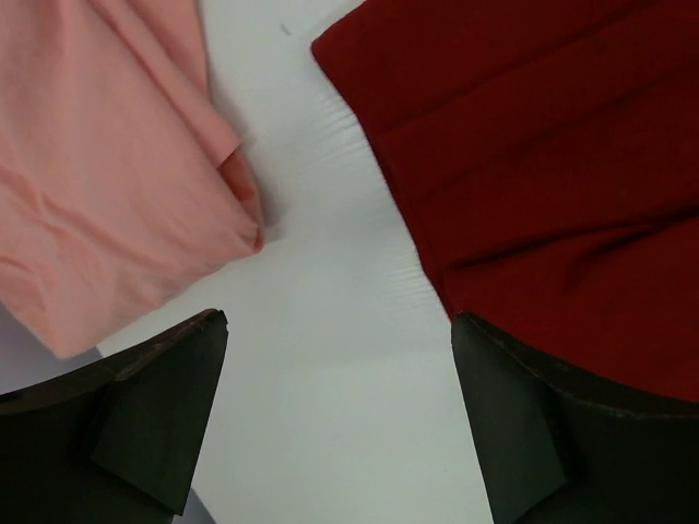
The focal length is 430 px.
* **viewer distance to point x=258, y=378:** 31.8 centimetres.
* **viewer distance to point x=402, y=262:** 24.0 centimetres.
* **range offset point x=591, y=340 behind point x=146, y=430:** 13.3 centimetres.
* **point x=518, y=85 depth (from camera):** 18.1 centimetres.
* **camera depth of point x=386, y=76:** 19.1 centimetres.
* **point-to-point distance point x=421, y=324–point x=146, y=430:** 18.6 centimetres.
